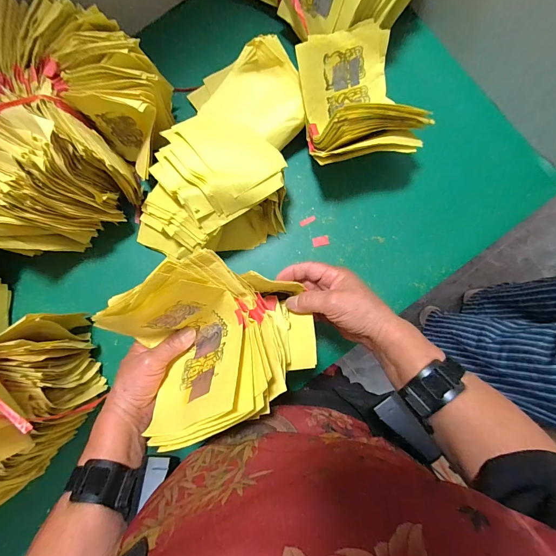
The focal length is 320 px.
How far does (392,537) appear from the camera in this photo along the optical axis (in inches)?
5.74

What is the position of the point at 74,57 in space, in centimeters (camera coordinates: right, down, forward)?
(-22.9, -24.7, 36.8)

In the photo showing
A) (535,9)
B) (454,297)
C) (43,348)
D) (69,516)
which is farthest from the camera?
(454,297)

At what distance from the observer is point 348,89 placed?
467 millimetres

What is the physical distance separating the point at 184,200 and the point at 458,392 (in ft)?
1.169

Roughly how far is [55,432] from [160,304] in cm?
24.4

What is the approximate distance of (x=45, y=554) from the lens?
24.8 centimetres

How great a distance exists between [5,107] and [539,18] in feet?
2.131

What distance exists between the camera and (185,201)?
1.271ft

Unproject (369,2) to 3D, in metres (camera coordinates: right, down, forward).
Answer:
(0.117, -0.352, 0.429)

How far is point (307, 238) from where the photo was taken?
1.619ft

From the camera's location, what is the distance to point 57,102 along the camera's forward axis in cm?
37.3

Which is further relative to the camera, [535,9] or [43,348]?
[535,9]

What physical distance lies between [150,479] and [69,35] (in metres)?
0.486

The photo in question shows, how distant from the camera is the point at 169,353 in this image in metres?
0.355

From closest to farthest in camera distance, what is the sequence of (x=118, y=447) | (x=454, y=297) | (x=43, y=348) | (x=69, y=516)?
(x=69, y=516)
(x=118, y=447)
(x=43, y=348)
(x=454, y=297)

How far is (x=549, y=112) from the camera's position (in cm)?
46.0

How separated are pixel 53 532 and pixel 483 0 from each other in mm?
780

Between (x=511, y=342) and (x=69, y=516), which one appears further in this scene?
(x=511, y=342)

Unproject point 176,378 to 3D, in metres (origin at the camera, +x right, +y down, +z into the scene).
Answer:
(-0.116, 0.115, 0.359)

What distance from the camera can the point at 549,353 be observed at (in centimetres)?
59.1

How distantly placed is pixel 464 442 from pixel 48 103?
1.789 feet

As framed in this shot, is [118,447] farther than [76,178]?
No
